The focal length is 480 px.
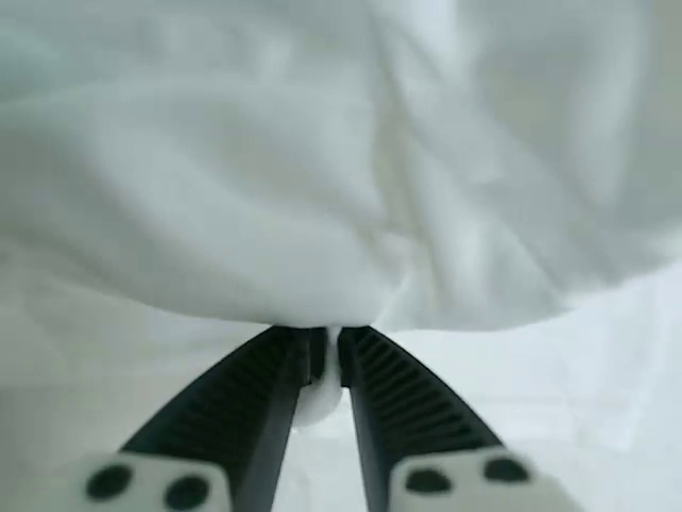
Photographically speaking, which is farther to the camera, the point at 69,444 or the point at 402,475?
the point at 69,444

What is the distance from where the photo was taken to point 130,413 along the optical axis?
0.169 metres

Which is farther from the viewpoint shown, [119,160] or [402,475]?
[119,160]

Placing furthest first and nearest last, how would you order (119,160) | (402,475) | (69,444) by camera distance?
(69,444)
(119,160)
(402,475)

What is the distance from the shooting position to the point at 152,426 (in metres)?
0.097

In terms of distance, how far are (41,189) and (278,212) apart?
0.068 m

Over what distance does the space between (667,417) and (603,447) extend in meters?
0.022

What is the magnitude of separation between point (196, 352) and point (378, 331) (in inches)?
2.59

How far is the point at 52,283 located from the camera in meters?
0.156

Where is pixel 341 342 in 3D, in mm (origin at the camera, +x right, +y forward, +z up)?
(-3, 144, -26)

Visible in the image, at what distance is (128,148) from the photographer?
0.136 meters

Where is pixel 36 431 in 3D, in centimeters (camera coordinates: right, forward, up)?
(-11.0, 16.8, -6.1)

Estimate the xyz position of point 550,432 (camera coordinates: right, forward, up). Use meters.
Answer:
(0.066, 0.160, -0.058)

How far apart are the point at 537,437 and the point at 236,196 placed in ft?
0.413

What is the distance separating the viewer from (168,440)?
0.309ft

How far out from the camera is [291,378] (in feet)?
0.408

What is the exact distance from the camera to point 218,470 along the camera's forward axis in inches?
3.36

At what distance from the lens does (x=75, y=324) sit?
16.1 centimetres

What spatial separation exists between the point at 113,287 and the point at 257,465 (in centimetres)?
8.9

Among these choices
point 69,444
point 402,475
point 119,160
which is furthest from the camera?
point 69,444

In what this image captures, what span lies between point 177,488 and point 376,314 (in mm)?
85

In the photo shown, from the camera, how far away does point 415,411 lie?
106mm

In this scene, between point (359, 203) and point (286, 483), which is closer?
point (359, 203)
